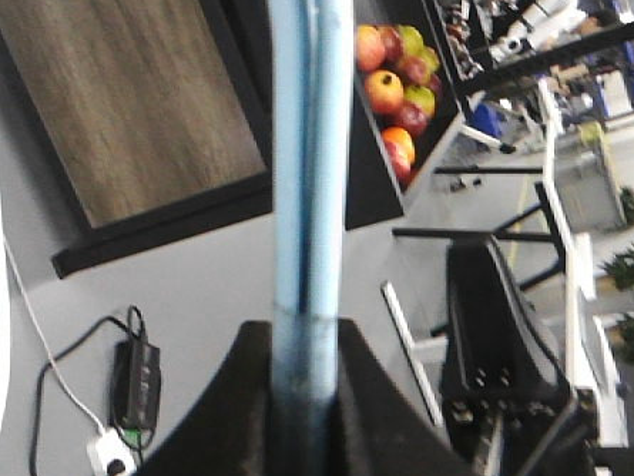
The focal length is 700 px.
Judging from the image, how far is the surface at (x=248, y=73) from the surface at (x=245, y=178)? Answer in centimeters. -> Approximately 19.2 centimeters.
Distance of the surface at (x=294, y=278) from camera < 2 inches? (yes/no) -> no
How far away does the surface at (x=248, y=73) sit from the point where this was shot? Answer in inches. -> 44.3 inches or so.
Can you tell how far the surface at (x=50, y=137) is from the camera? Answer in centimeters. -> Somewhere near 133.8 centimeters.
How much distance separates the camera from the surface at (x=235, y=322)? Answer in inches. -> 80.0 inches or so.
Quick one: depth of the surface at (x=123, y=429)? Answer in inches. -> Around 58.4 inches.
